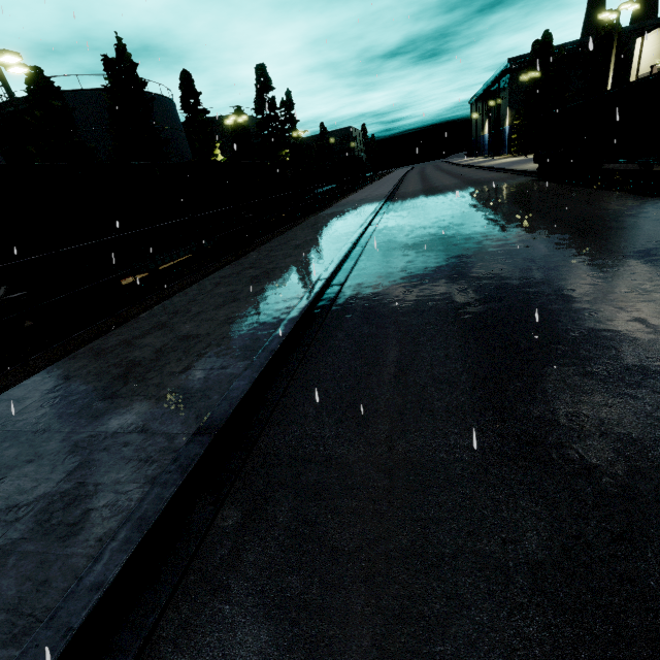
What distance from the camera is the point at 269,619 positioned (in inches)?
94.8

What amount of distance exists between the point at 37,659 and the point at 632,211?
15.6 metres

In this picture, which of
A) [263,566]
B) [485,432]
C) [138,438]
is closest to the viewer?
[263,566]

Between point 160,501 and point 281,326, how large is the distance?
3940 millimetres

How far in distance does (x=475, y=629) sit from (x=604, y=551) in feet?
3.71

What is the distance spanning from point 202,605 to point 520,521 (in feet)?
8.59

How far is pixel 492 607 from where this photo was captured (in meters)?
2.23

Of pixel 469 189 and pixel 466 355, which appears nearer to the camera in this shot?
pixel 466 355

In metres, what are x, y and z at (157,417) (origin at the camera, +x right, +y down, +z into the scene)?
(-2.40, 1.21, 4.59)

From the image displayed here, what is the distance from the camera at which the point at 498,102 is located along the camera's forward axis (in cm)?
7106

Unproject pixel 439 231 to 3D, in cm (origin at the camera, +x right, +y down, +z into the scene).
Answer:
(447, -401, 1345)

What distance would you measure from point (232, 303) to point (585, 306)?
25.2ft

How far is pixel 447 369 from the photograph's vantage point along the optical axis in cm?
477

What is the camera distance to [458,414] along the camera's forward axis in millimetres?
3928

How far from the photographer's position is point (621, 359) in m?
4.26

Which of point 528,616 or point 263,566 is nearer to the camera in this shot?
point 528,616

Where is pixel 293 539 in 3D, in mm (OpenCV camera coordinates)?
(-323, 1853, 2914)

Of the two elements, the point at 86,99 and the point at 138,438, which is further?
the point at 86,99

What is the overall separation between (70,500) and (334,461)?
9.22 ft

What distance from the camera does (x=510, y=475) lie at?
3076mm

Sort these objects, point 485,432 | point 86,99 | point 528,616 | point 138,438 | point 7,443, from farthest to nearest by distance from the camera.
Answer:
1. point 86,99
2. point 7,443
3. point 138,438
4. point 485,432
5. point 528,616

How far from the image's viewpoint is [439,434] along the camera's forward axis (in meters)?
3.69

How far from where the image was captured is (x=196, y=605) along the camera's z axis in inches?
102
